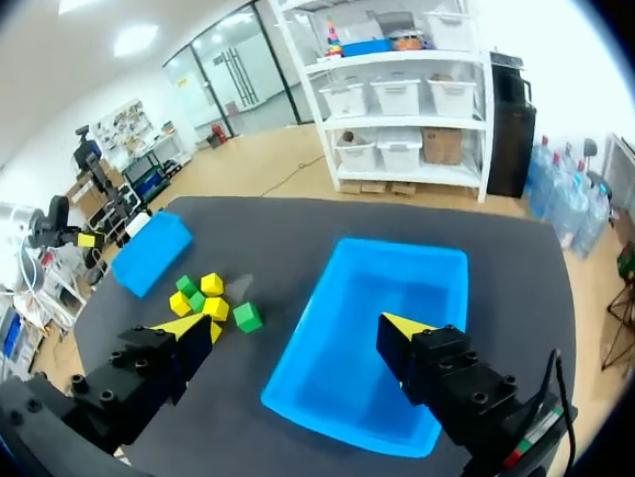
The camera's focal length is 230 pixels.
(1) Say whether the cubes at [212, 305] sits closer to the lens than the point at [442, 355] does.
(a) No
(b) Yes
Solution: a
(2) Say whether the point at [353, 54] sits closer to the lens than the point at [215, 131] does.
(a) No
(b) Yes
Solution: b
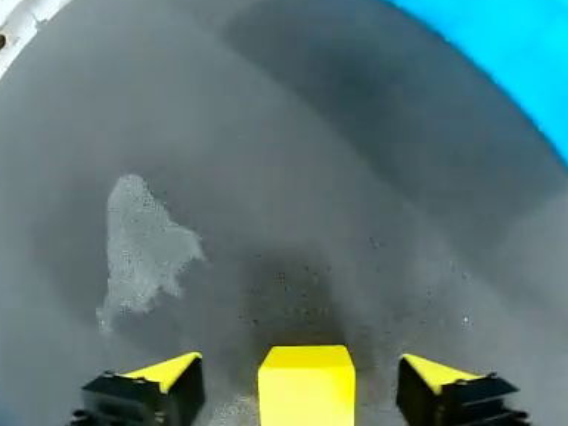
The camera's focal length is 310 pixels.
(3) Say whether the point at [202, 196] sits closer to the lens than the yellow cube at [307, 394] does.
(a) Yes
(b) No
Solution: b
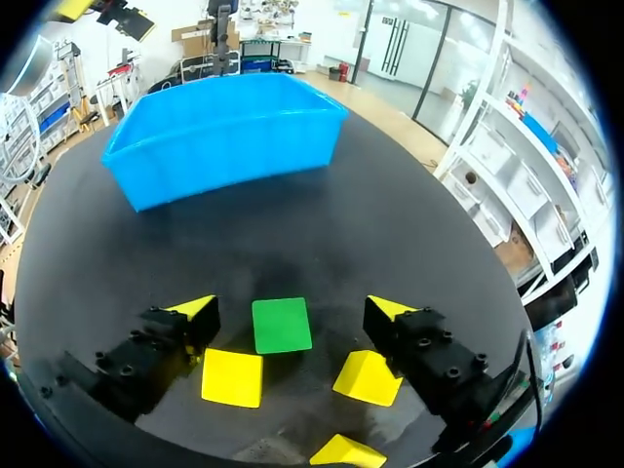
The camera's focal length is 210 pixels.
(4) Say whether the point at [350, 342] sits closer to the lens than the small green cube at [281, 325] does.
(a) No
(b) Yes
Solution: a
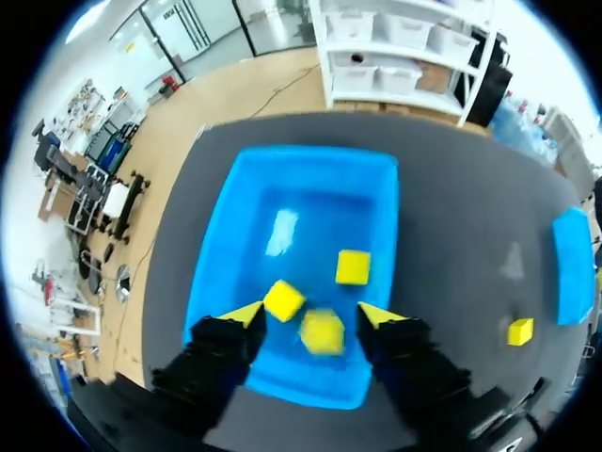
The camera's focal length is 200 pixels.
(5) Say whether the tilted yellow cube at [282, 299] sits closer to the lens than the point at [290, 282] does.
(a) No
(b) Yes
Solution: b
